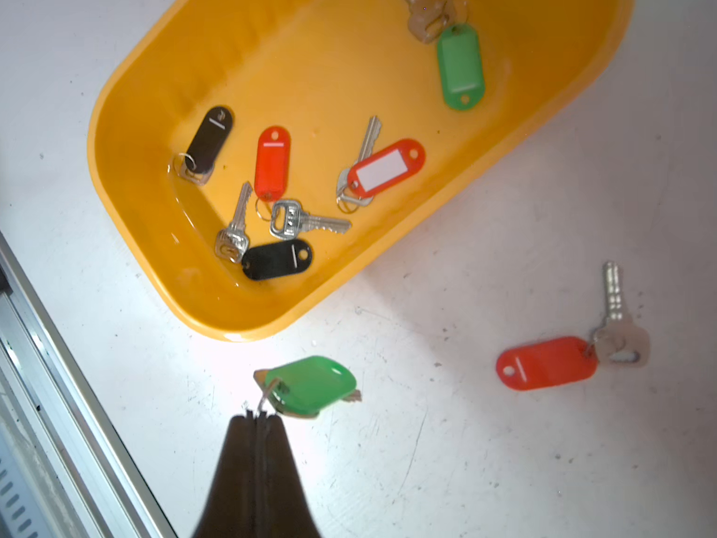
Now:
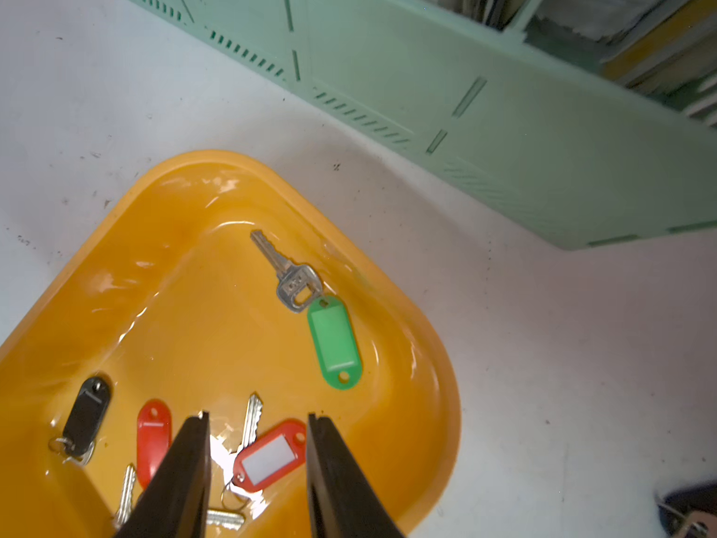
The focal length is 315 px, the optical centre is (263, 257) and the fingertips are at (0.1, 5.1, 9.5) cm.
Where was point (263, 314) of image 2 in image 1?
[392, 47]
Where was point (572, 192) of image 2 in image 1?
out of view
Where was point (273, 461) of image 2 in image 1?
[386, 173]
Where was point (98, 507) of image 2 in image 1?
[213, 220]
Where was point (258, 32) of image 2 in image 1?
out of view
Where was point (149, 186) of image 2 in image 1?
out of view
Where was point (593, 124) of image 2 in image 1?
out of view
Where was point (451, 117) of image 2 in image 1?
out of view
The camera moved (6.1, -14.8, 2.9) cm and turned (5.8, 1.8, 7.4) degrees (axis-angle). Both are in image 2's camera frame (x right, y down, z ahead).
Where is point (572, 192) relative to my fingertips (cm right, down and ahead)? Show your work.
Match in image 1: out of view, so can't triangulate
Depth by eye ≈ 13.1 cm
Right of the camera ≈ 12.9 cm
Down from the camera ≈ -2.5 cm
Offset = (right, down, depth) − fingertips = (12.9, -2.5, 13.1) − (0.1, 5.1, 9.5) = (12.8, -7.6, 3.6) cm
Is that point where the fingertips would close? no
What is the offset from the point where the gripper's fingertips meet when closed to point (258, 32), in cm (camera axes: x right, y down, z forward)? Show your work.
Match in image 1: out of view, so can't triangulate
Depth by eye ≈ 17.4 cm
Right of the camera ≈ -0.3 cm
Down from the camera ≈ -11.6 cm
Offset = (right, down, depth) − fingertips = (-0.3, -11.6, 17.4) − (0.1, 5.1, 9.5) = (-0.4, -16.7, 7.9) cm
Is that point where the fingertips would close? no
